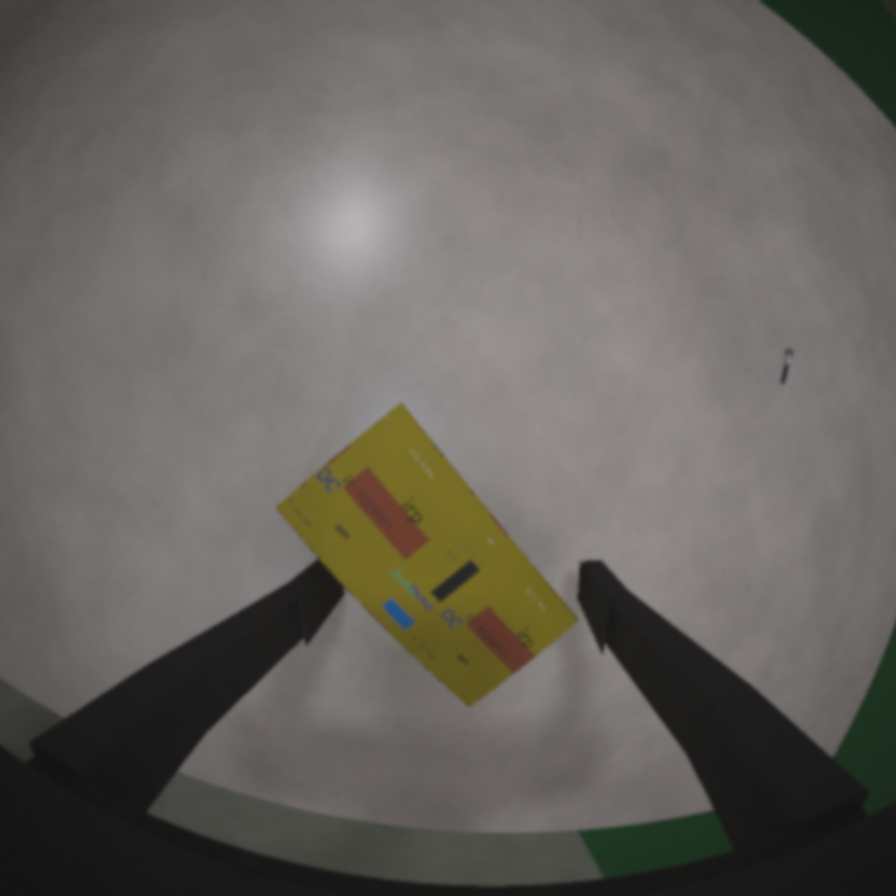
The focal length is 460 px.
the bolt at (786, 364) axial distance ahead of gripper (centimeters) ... 5.0
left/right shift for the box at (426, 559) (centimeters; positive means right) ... -0.9
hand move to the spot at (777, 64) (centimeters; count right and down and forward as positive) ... [+23.0, -33.1, +7.7]
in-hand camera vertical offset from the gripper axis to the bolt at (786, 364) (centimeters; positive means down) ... -8.8
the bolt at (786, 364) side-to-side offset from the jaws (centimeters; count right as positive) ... +16.9
